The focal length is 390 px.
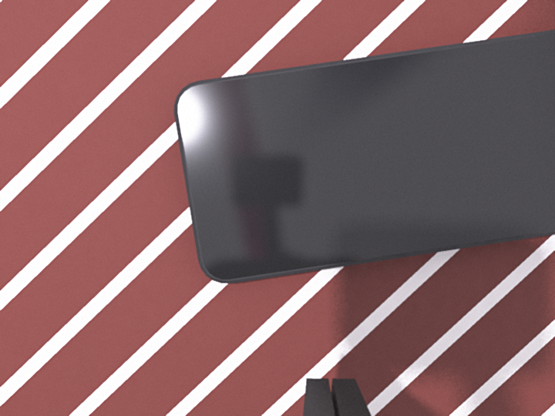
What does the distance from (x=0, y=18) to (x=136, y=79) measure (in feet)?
0.176

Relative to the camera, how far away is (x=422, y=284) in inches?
6.03

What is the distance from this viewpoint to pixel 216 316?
0.152m

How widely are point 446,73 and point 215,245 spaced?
104 millimetres

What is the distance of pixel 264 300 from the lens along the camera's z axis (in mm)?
152

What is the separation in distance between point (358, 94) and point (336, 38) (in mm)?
25

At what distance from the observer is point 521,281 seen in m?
0.154

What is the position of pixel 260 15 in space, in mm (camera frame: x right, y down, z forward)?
(-6, -72, 145)

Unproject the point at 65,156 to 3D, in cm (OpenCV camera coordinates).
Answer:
(-8.0, -1.9, 14.6)

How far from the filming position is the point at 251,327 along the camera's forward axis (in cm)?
15.3

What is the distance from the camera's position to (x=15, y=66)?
0.144 meters

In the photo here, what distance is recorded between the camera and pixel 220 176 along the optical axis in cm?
14.0

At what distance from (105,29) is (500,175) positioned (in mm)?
155

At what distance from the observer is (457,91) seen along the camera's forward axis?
14.0 centimetres
